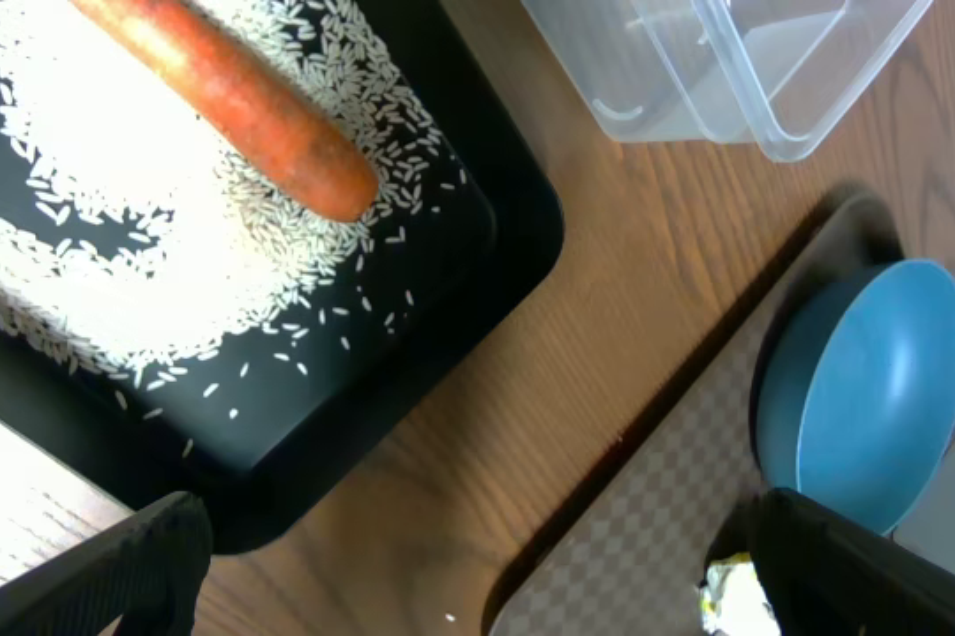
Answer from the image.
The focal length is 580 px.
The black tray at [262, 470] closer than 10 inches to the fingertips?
yes

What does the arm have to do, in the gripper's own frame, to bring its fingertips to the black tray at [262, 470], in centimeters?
8.7 centimeters to the left, then 8.4 centimeters down, then 10.9 centimeters forward

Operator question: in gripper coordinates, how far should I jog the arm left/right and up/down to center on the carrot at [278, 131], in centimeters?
6.6 centimeters to the left, then 4.5 centimeters up

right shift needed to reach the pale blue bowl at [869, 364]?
yes

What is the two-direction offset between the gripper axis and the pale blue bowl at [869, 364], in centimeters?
29.0 centimeters to the right, then 14.6 centimeters down

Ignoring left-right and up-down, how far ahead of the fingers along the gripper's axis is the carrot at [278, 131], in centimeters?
approx. 12.5 centimeters

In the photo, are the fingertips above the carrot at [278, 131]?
no

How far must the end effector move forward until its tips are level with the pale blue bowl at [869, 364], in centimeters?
approx. 29.8 centimeters

